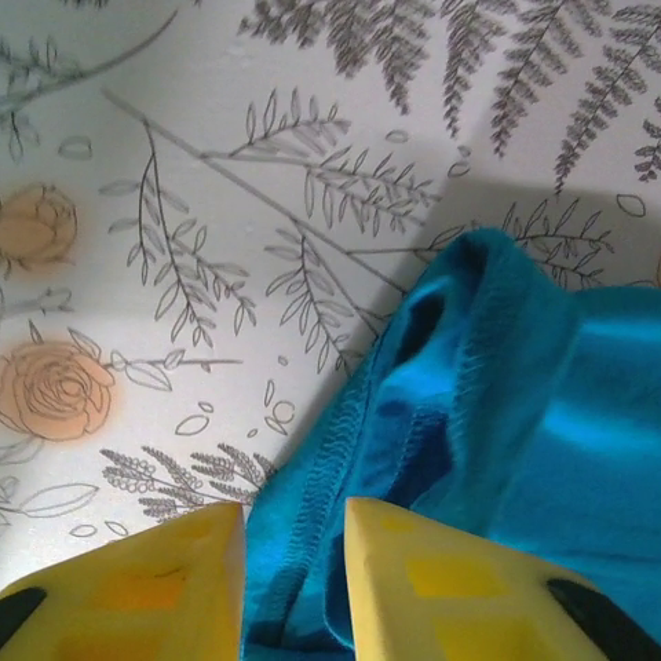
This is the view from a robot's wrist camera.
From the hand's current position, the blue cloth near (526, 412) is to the right.
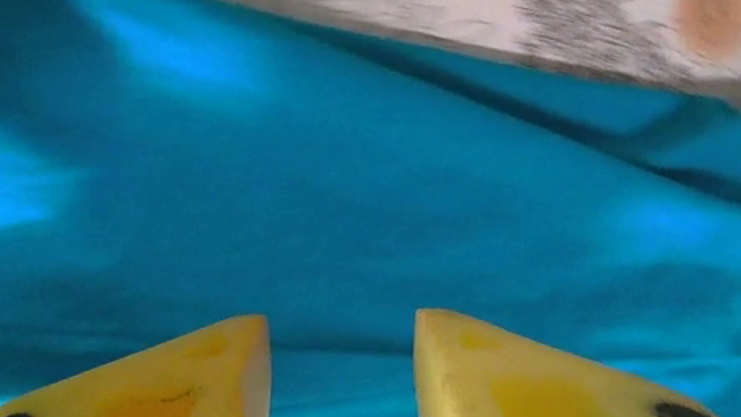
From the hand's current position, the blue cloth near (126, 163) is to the left.
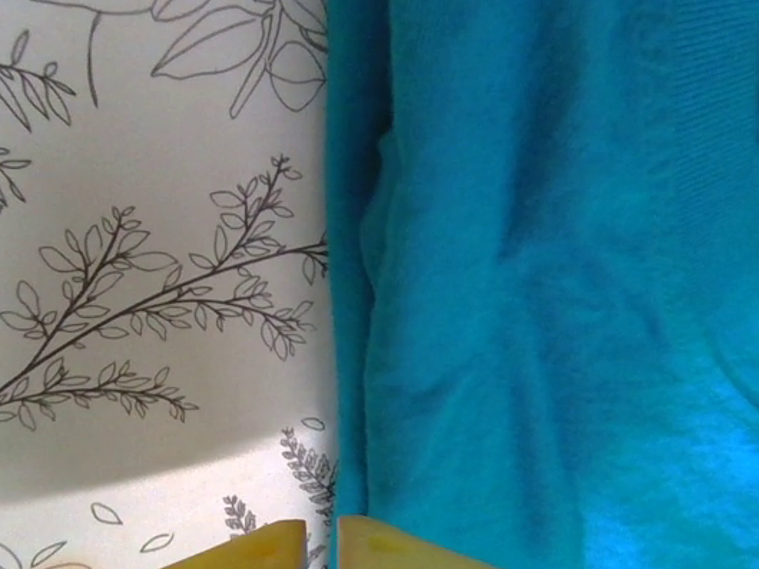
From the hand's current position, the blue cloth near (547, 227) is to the right.
